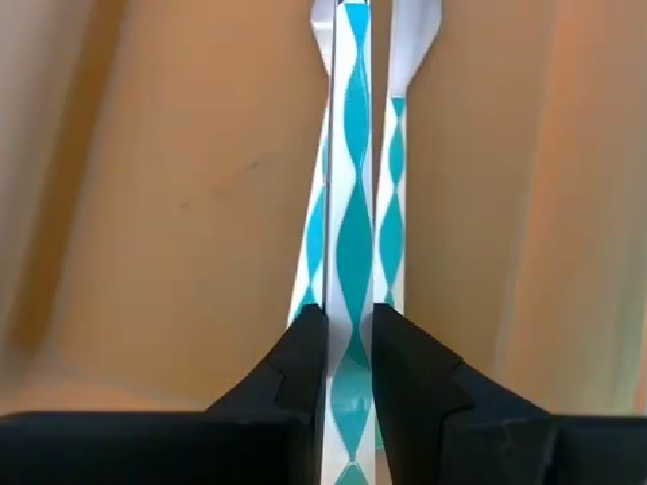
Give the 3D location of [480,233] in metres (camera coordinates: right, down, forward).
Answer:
(0.053, -0.003, 0.150)

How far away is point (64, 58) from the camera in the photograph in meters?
0.158

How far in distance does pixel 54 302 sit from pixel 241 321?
7.6 cm

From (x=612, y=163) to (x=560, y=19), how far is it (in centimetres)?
5.5

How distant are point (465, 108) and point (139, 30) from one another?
0.133 metres

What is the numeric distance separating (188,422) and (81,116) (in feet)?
0.559

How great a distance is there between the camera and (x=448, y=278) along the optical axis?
0.148 meters

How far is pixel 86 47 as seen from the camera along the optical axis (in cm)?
16.6

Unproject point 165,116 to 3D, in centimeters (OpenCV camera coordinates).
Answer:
(-6.3, -5.0, 17.0)

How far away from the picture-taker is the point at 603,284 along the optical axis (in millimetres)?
136

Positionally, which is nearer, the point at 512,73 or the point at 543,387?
the point at 543,387

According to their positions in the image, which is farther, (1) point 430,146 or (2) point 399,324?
(1) point 430,146

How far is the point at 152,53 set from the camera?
174 mm

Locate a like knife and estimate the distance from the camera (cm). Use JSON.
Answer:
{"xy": [394, 148], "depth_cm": 15.2}

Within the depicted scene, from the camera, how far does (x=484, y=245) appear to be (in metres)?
0.149

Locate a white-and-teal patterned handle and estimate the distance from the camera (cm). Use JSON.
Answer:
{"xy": [351, 202], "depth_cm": 10.0}

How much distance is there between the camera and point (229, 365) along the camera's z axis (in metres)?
0.154

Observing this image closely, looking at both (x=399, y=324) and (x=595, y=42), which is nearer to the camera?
(x=399, y=324)

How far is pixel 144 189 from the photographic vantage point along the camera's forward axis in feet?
0.548
